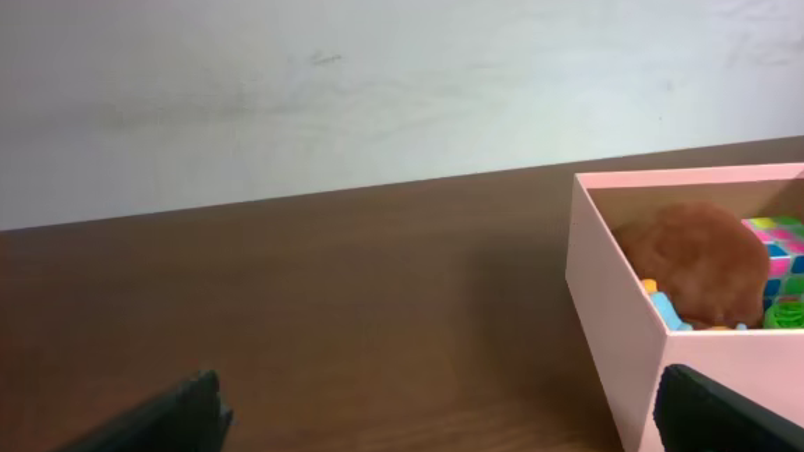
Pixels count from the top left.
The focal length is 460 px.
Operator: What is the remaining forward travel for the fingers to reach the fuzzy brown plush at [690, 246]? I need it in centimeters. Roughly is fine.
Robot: Still 21 centimeters.
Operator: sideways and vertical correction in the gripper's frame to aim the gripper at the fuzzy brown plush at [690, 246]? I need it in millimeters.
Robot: Shift 174 millimeters right and 78 millimeters down.
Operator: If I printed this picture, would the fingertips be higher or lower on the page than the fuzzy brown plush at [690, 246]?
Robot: The fingertips are lower in the picture.
